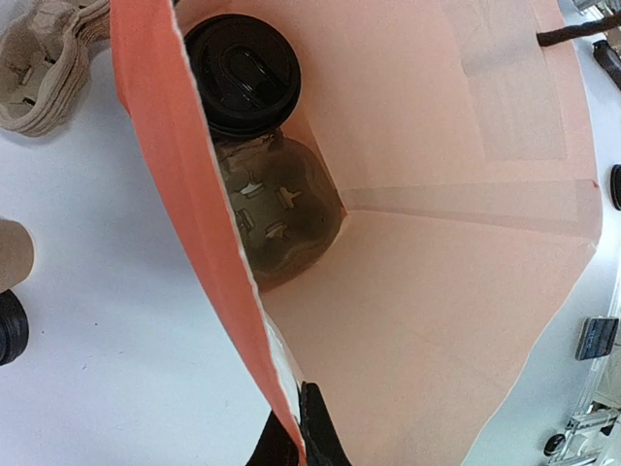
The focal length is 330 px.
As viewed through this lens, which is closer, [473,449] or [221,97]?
[221,97]

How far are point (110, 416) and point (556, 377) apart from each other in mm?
676

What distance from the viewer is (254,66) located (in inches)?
7.57

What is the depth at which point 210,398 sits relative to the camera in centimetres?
31.1

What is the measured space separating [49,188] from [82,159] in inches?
1.98

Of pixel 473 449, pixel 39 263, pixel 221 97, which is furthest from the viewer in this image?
pixel 473 449

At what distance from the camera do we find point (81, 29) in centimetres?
21.7

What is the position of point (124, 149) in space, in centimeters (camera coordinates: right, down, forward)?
(-17.4, -7.7, 28.8)

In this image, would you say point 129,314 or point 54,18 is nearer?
point 54,18

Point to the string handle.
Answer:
[568,37]

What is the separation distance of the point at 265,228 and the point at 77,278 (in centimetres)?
20.3

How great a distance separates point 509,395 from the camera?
0.391 metres

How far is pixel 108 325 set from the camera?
289mm

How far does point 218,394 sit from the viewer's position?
1.026ft

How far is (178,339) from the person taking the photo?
30.4 cm

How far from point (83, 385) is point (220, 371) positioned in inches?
6.42

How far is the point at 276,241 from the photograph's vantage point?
29.1 cm

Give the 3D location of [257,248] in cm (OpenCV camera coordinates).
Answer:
(-3.9, 1.8, 29.1)
